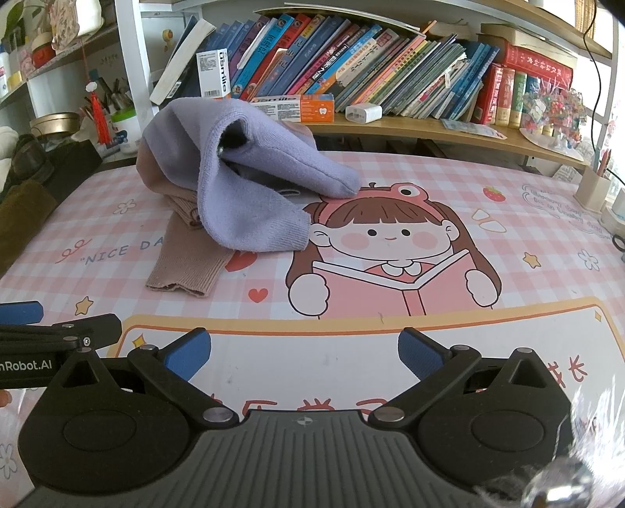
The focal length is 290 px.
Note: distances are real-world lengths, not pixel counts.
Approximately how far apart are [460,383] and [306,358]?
0.474 feet

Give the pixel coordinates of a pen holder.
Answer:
[592, 192]

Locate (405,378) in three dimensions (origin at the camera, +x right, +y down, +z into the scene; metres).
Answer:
(0.071, 0.082, 0.182)

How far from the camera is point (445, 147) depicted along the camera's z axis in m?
0.61

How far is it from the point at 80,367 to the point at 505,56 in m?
0.70

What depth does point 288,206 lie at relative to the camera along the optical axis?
0.29 meters

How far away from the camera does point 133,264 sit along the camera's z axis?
0.914 ft

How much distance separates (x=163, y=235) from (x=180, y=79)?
292 millimetres

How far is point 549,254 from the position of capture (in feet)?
0.85

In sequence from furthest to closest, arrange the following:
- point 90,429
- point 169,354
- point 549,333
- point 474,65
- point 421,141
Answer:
point 421,141 → point 474,65 → point 549,333 → point 169,354 → point 90,429

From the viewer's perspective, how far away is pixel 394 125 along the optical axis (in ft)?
1.46

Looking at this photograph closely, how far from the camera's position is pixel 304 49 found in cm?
41.3

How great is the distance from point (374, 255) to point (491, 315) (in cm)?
12.4

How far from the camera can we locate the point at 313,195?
1.141 feet

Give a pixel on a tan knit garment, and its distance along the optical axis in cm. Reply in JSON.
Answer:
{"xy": [188, 258], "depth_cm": 27.1}

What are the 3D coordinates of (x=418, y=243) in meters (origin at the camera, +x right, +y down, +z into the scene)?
(0.118, -0.018, 0.281)

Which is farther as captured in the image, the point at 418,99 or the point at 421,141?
the point at 421,141

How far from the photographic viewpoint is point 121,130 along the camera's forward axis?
48.9cm

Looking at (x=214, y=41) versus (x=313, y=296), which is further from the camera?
(x=214, y=41)

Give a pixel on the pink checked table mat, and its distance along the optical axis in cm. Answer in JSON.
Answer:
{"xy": [488, 188], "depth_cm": 36.6}

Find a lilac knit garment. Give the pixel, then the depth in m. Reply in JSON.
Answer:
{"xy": [242, 188], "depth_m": 0.288}
